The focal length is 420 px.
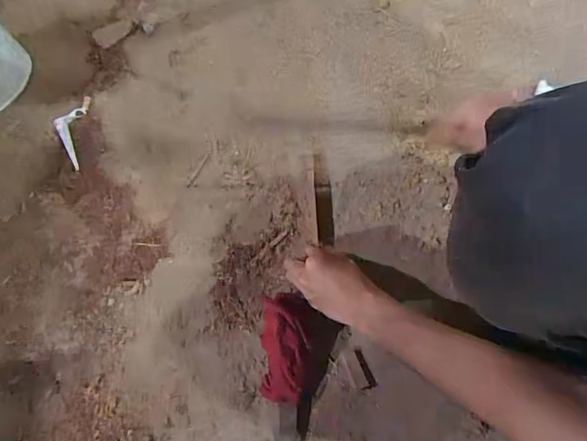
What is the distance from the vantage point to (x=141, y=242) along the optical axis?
0.607 metres

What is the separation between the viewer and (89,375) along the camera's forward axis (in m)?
0.531

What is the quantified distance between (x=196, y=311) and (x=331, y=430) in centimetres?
22.7

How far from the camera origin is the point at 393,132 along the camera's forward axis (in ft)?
2.146

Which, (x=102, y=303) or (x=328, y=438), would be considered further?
(x=102, y=303)

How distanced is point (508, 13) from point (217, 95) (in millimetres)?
510

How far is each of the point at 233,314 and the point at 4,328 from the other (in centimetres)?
30.4

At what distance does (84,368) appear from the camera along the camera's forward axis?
1.753 ft

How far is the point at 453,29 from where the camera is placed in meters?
0.730

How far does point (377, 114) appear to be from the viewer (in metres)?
0.672

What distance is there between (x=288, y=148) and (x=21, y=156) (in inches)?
16.49

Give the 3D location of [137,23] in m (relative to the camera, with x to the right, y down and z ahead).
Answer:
(-0.265, -0.332, 0.751)

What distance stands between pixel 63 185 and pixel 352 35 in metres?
0.523

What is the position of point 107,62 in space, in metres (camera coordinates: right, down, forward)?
(-0.311, -0.262, 0.736)

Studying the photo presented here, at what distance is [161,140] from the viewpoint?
67.7 cm

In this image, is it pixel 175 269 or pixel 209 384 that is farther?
pixel 175 269

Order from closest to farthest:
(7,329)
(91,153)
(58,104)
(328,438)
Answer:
(328,438) < (7,329) < (91,153) < (58,104)

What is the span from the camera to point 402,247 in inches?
22.79

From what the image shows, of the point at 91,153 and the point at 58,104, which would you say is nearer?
the point at 91,153

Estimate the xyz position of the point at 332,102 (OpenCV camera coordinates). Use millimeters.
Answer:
(64, -187, 690)

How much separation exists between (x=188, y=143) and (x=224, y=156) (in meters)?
0.065

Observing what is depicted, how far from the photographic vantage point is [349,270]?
48.2 cm

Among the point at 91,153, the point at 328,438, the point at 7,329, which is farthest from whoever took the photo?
the point at 91,153
